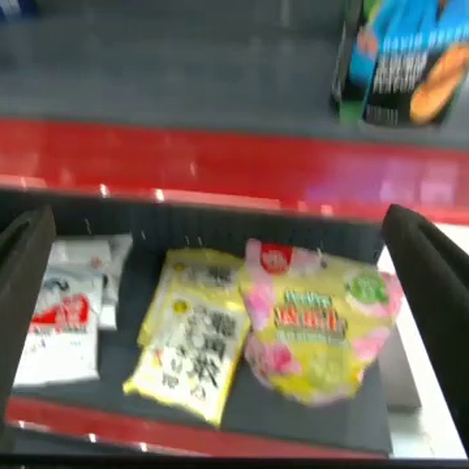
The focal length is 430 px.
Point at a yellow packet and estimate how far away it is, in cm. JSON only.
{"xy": [183, 375], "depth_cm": 56.8}
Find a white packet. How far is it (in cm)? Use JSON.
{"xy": [59, 358], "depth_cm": 59.3}
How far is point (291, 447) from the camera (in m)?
0.532
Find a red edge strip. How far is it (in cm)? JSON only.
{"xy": [42, 416], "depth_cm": 58.2}
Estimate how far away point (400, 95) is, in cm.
21.2
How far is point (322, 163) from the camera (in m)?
0.228
